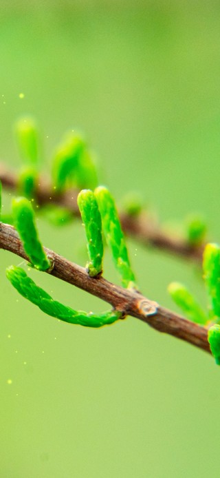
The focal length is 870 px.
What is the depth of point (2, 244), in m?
0.11
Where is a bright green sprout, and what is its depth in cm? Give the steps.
Position in the image: (54, 304)
Edge pixels: (7, 278), (109, 324)
Size in pixels = sqrt((109 - 7)^2 + (324 - 278)^2) = 112 px
True size: about 1.5 cm
Depth = focal length * true size / size in pixels = 870 * 1.5 / 112 = 11.7 cm
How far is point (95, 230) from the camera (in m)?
0.12
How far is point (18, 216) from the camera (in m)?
0.11
